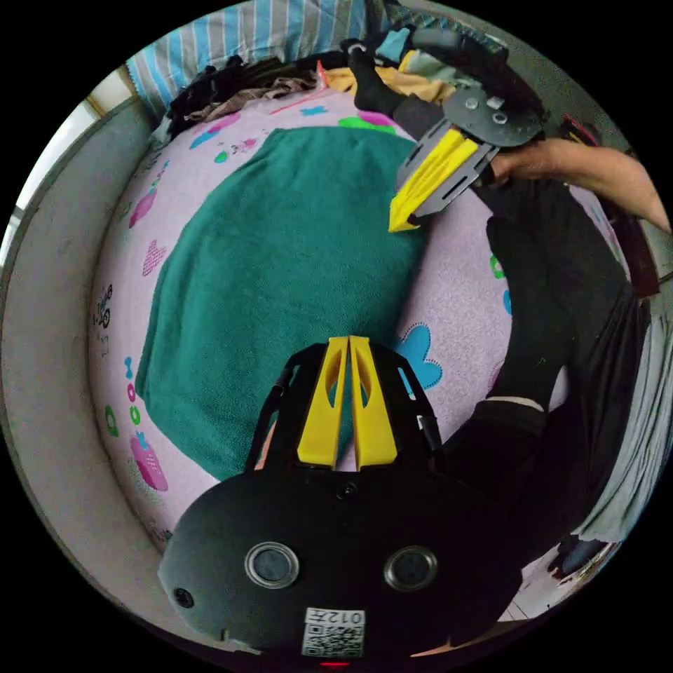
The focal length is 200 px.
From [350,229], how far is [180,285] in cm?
26.7

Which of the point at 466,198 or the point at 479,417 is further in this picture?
the point at 466,198

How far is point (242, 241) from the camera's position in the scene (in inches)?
9.34

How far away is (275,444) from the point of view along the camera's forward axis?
0.213ft

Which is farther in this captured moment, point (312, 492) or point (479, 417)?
point (479, 417)

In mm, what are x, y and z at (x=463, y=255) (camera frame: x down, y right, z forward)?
(-143, 200, 266)

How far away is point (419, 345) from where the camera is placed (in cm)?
25.8

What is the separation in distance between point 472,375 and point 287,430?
0.283 meters

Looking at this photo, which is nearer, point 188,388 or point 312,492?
point 312,492

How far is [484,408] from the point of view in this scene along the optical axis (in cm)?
21.4

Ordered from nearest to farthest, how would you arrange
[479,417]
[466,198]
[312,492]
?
[312,492], [479,417], [466,198]

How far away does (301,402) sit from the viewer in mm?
81

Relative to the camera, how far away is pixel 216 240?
0.243 metres

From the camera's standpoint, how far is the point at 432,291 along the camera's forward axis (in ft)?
0.860

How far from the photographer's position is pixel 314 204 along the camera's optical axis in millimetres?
237

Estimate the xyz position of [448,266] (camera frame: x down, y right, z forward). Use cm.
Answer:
(-11.8, 16.7, 26.4)

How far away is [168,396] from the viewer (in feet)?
0.754

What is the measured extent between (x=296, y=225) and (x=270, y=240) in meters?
0.041

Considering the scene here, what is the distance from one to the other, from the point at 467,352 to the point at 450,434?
4.83 inches

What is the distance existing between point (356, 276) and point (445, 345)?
0.157 m

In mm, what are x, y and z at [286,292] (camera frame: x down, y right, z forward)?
(-61, -65, 228)

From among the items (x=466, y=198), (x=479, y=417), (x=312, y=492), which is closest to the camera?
(x=312, y=492)

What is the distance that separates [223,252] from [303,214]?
12.6 centimetres
